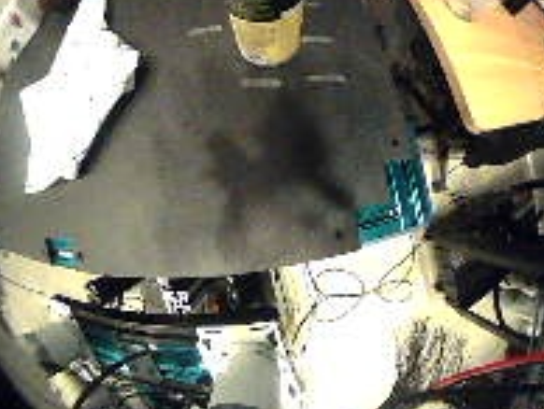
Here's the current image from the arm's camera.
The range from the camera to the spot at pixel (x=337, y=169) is 223 millimeters.
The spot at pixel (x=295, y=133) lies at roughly 226 millimeters from the camera.
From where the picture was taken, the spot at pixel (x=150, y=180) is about 244 millimeters away.
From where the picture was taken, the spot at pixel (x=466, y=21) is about 192 millimeters away.
